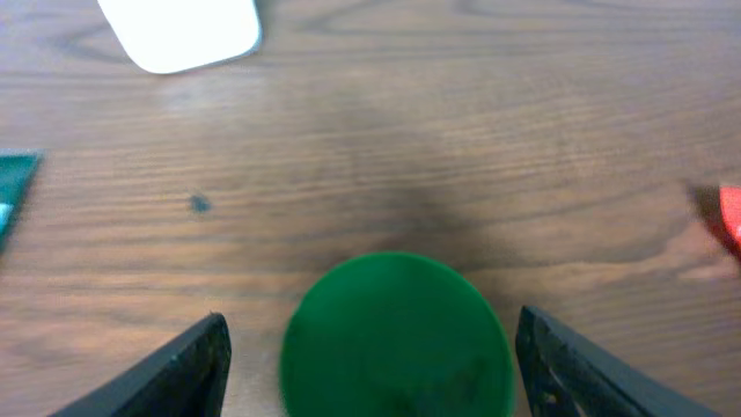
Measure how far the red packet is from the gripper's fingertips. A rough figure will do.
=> Estimated at 26 centimetres.
